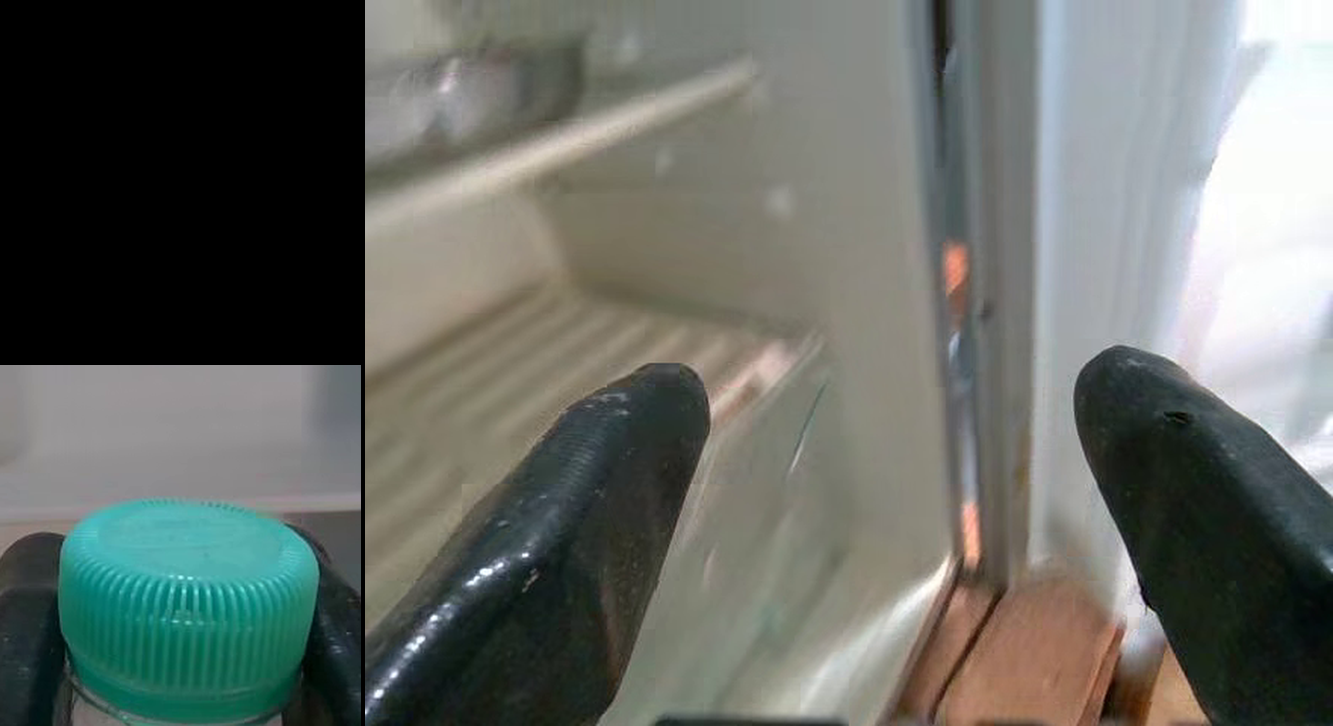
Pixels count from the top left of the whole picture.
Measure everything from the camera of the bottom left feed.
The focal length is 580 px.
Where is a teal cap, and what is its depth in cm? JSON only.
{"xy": [185, 604], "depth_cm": 5.8}
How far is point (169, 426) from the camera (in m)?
0.308
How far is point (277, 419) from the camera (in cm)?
30.6
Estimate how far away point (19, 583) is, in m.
0.074
